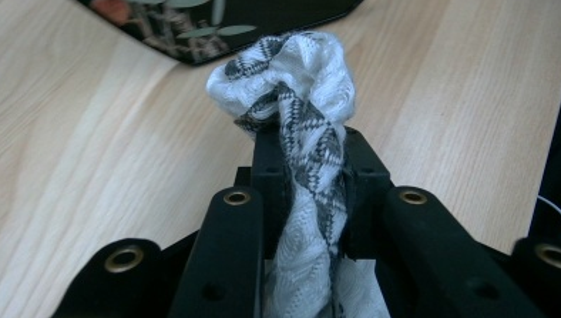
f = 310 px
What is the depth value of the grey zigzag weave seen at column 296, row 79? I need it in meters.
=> 0.092 m.
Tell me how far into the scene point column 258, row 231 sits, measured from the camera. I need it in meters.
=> 0.064 m.
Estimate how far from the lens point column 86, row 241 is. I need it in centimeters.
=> 14.8 cm.
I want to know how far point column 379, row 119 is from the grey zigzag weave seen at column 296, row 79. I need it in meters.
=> 0.095 m.
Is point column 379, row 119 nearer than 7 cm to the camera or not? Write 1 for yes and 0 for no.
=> 0
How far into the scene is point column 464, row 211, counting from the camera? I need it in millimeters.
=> 158 mm.
